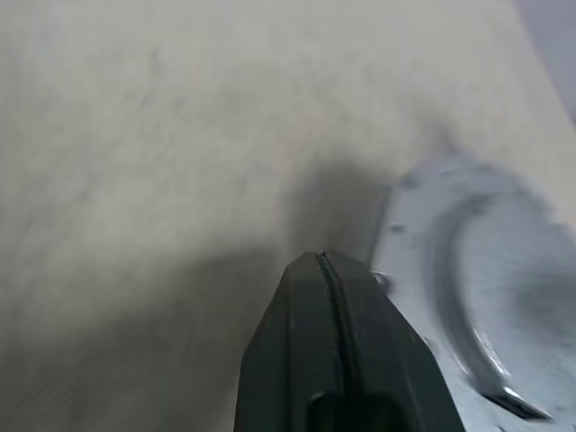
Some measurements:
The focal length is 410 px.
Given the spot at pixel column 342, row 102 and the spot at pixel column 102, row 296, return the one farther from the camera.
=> spot at pixel column 342, row 102
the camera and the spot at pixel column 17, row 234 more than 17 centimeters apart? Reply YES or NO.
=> NO
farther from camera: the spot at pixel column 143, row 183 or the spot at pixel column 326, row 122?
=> spot at pixel column 326, row 122
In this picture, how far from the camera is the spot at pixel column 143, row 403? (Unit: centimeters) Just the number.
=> 8
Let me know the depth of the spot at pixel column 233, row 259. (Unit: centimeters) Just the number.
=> 11
